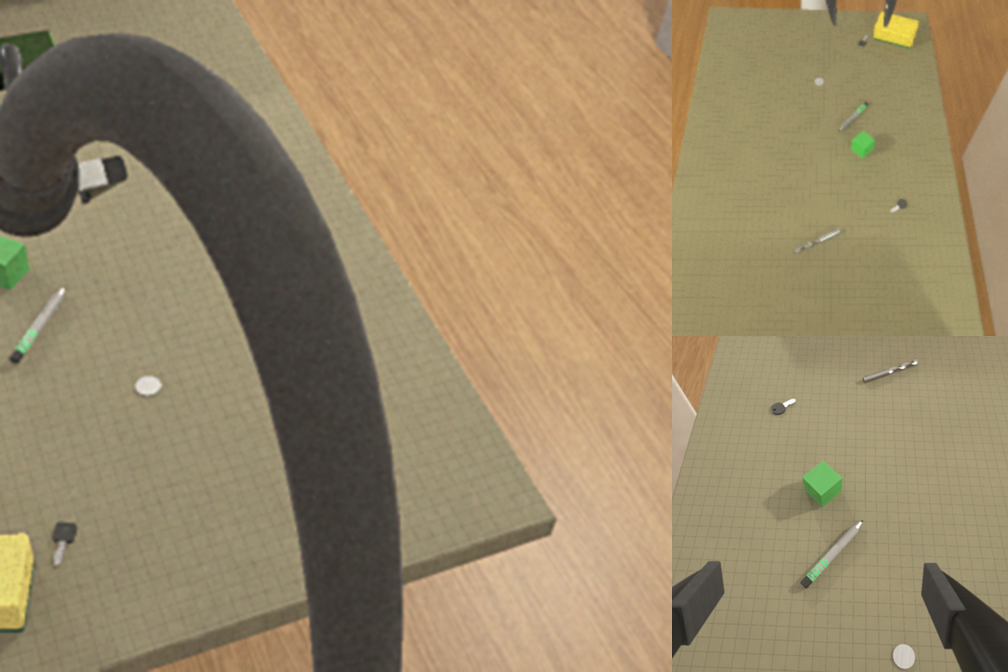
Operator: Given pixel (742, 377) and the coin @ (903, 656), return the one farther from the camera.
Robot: pixel (742, 377)
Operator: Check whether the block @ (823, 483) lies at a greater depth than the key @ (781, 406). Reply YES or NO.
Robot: NO
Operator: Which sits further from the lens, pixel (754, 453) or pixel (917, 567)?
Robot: pixel (754, 453)
